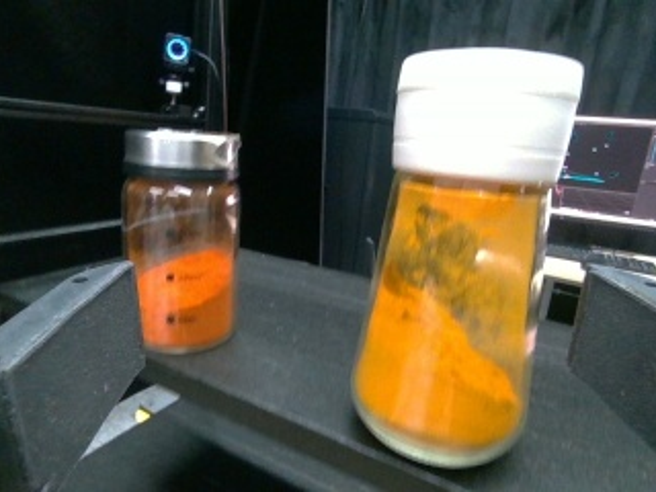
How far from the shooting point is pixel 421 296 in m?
0.132

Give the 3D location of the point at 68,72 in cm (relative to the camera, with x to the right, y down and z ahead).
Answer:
(-57.4, -38.4, 96.4)

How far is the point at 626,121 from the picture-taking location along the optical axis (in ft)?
5.983

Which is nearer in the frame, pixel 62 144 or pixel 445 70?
pixel 445 70

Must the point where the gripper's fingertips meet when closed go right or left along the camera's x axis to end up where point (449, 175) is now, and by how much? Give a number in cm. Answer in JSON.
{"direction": "right", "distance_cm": 2.8}

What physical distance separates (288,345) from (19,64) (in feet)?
3.203

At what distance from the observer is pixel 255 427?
0.543 feet

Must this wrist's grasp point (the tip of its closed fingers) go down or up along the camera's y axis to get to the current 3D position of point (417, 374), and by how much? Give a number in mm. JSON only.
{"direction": "down", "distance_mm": 32}

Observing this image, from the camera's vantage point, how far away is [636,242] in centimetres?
186.8

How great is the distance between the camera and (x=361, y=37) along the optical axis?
259.7 centimetres

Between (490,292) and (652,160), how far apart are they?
2.107 m

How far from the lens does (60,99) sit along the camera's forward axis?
3.125ft

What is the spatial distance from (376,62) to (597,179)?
1.345 meters

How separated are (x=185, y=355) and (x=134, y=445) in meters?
0.205

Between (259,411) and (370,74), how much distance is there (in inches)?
105.46

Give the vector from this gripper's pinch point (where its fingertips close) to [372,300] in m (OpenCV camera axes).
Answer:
(0.009, 0.012, 0.039)

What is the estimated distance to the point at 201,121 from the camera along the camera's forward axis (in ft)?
4.234

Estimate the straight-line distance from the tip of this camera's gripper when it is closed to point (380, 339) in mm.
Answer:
41

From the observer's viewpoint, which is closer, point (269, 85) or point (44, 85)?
point (44, 85)

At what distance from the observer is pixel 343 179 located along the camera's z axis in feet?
5.738

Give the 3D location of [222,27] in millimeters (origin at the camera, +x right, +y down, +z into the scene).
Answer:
(-291, -602, 1215)

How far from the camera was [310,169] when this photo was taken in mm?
1267

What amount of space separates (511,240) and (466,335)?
0.097 feet

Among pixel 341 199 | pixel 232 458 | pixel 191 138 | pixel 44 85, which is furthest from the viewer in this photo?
pixel 341 199

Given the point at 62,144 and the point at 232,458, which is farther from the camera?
the point at 62,144

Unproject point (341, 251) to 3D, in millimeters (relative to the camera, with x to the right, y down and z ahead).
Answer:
(52, 20, 1785)

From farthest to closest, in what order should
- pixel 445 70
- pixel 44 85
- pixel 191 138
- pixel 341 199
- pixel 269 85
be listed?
pixel 341 199 > pixel 269 85 > pixel 44 85 > pixel 191 138 > pixel 445 70
